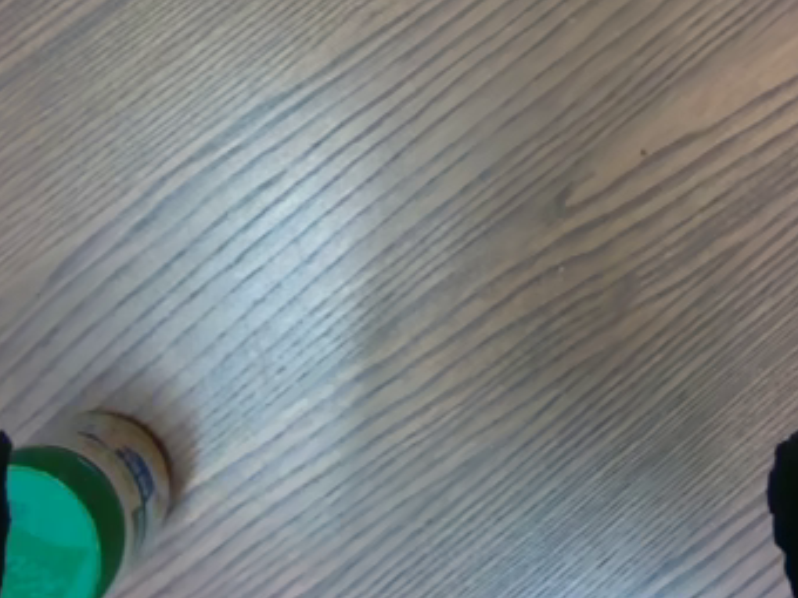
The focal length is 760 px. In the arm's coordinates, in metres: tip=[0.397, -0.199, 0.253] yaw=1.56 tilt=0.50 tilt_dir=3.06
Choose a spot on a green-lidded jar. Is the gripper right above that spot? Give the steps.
Green-lidded jar: at (90, 479)
Going straight down, the gripper lands at: (389, 302)
Offset right in the picture ≈ -0.108 m
Offset up in the picture ≈ -0.059 m
Picture right, in the arm's axes = (cos(yaw), sin(yaw)) = (cos(1.56), sin(1.56)) = (0.011, 1.000)
Picture up, in the arm's axes = (-sin(yaw), cos(yaw)) = (-1.000, 0.011)
Move = offset right * picture right + offset up * picture up = -0.108 * (0.011, 1.000) + (-0.059) * (-1.000, 0.011) = (0.058, -0.109) m
New position = tip + move = (0.397, -0.199) + (0.058, -0.109) = (0.455, -0.308) m
Distance to move = sqrt(0.058^2 + (-0.109)^2) = 0.123 m
Lined up (within 0.02 m)? 0.123 >= 0.02, so no
